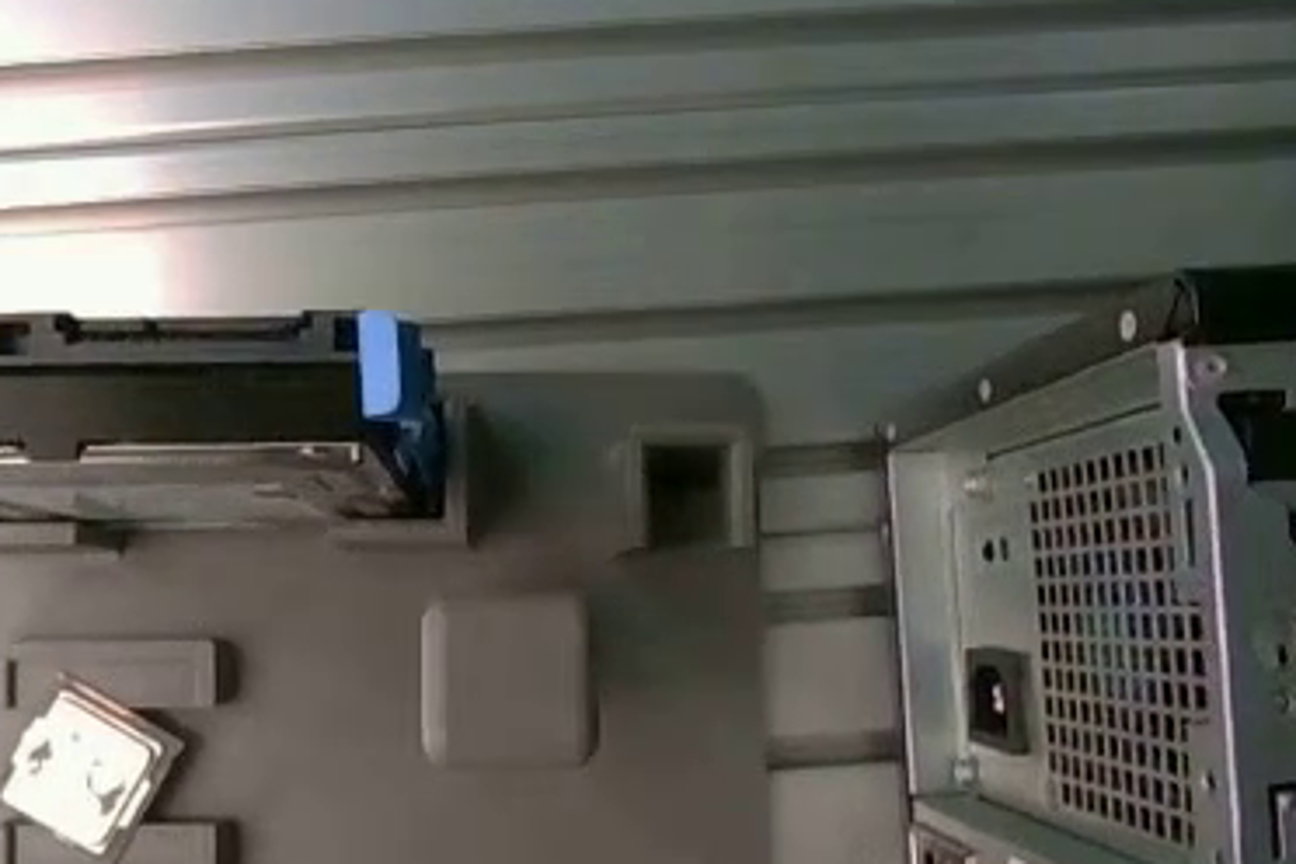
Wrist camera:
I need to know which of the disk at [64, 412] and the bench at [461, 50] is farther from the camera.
bench

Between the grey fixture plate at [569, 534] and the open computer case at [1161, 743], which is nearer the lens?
open computer case

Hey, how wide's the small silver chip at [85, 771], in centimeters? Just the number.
3.7

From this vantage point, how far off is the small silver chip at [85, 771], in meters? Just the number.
0.351

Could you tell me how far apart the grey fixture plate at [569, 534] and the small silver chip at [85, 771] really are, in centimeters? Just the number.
13.9

